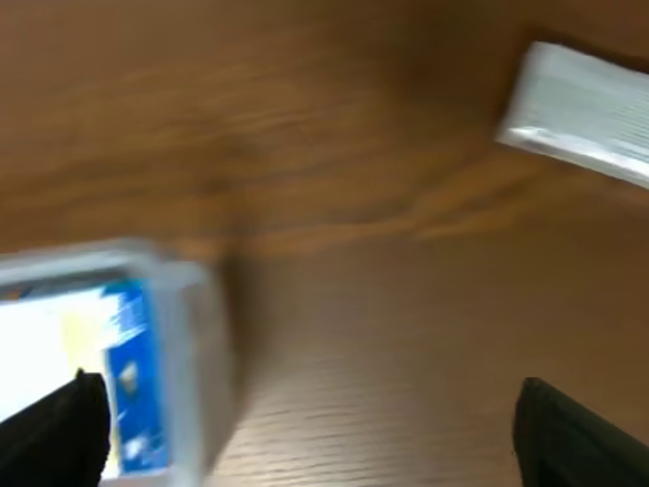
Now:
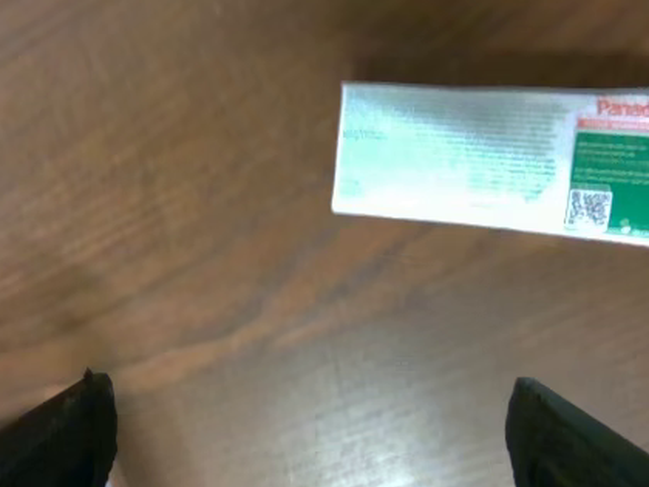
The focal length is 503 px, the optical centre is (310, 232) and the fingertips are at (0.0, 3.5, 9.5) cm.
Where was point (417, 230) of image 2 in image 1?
[552, 169]
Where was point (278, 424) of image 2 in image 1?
[403, 303]
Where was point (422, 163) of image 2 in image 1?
[590, 109]
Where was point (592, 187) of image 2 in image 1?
out of view
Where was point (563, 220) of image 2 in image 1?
out of view
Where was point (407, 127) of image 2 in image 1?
[586, 83]
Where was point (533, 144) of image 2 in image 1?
out of view
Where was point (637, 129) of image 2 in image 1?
out of view
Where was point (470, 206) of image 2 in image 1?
[617, 148]
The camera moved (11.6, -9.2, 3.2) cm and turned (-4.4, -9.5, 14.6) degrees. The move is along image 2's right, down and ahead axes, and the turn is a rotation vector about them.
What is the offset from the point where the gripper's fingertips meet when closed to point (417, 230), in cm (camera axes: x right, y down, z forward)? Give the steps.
Same point in image 1: (552, 169)
Lens distortion: small
With the camera's turn undone = (552, 169) rotated by (4.4, 9.5, -14.6) degrees = (637, 43)
Shift in x = 637 − 417 = 220 px
Pixels from centre = 637 − 310 = 327 px
Depth = (focal length × move right − pixels from centre × move ahead) ÷ shift = (503 × 11.6 − 327 × 3.2) ÷ 220 = (5834.8 − 1046.4) ÷ 220 = 4788.4 ÷ 220 = 21.8 cm
Right of the camera = (x − centre x) × depth ÷ focal length = (417 − 310) × 21.8 ÷ 503 = 4.6 cm
Down from the camera = (y − centre y) × depth ÷ focal length = (230 − 232) × 21.8 ÷ 503 = -0.1 cm
From the fingertips = (right, down, depth) − fingertips = (4.6, -0.1, 21.8) − (0.0, 3.5, 9.5) = (4.6, -3.6, 12.3) cm
Between the fingers? no
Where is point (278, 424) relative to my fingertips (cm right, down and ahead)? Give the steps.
Same point in image 1: (403, 303)
Lens distortion: small
With the camera's turn undone = (403, 303) rotated by (4.4, 9.5, -14.6) degrees = (502, 229)
Shift in x = 502 − 278 = 224 px
Pixels from centre = 502 − 310 = 192 px
Depth = (focal length × move right − pixels from centre × move ahead) ÷ shift = (503 × 11.6 − 192 × 3.2) ÷ 224 = (5834.8 − 614.4) ÷ 224 = 5220.4 ÷ 224 = 23.3 cm
Right of the camera = (x − centre x) × depth ÷ focal length = (278 − 310) × 23.3 ÷ 503 = -1.5 cm
Down from the camera = (y − centre y) × depth ÷ focal length = (424 − 232) × 23.3 ÷ 503 = 8.9 cm
From the fingertips = (right, down, depth) − fingertips = (-1.5, 8.9, 23.3) − (0.0, 3.5, 9.5) = (-1.5, 5.4, 13.8) cm
Between the fingers? no
